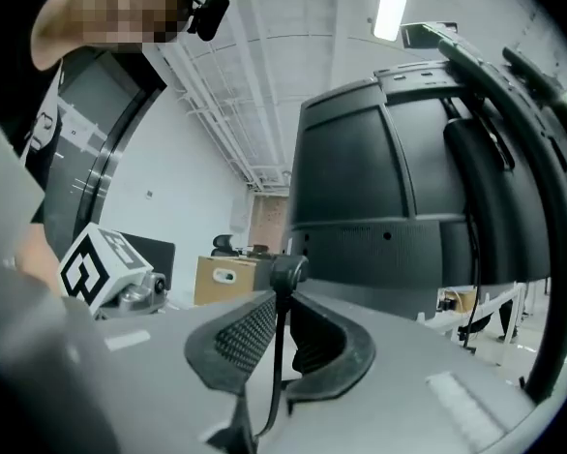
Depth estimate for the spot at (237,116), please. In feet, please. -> Roughly 5.4 ft
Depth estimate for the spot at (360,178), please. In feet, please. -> Roughly 0.9 ft
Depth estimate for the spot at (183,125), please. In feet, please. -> Roughly 4.7 ft
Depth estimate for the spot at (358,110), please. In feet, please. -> Roughly 1.0 ft
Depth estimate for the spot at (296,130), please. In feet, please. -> Roughly 6.3 ft
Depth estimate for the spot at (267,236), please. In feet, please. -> Roughly 11.7 ft
